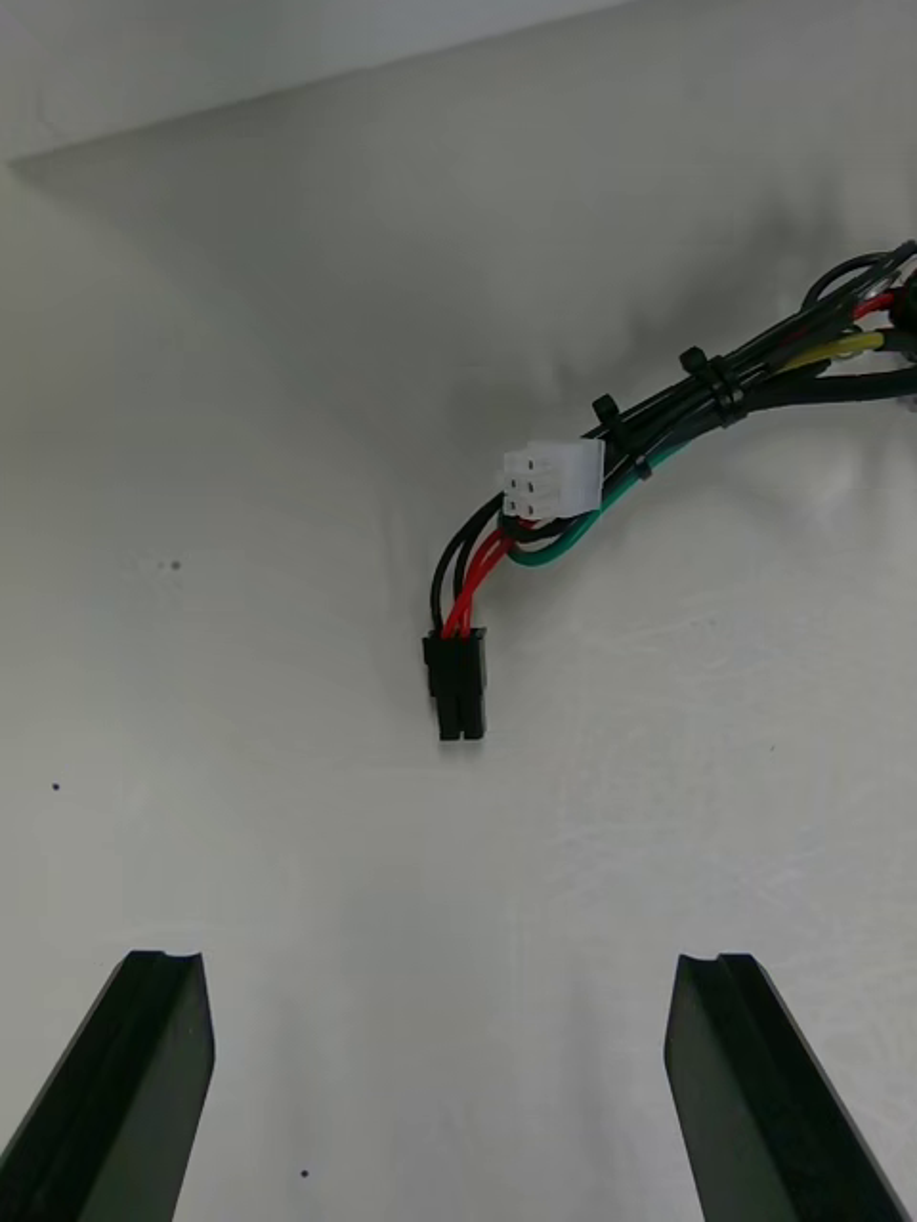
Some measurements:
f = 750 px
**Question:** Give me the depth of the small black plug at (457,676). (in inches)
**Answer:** 6.9 in

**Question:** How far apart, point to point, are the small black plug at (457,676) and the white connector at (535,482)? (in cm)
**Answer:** 5.5 cm

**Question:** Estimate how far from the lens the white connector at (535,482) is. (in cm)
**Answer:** 14.1 cm

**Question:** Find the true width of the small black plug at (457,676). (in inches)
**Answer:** 0.5 in

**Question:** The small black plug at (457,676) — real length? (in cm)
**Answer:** 2.5 cm

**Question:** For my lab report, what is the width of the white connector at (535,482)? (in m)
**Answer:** 0.014 m

